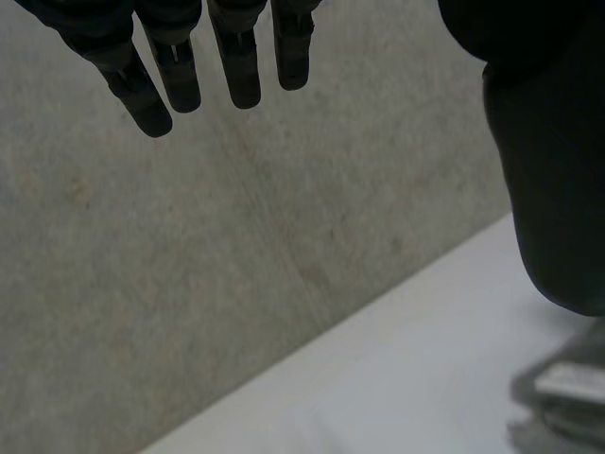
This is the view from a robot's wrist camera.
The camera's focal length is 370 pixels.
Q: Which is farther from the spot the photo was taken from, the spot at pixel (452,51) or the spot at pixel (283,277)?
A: spot at pixel (452,51)
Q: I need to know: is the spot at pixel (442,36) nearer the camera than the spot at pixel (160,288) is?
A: no
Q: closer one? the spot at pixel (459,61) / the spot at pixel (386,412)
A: spot at pixel (386,412)
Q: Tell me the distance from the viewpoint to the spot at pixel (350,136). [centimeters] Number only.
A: 71.0
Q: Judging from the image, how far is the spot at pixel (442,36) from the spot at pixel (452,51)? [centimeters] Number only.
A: 3.8
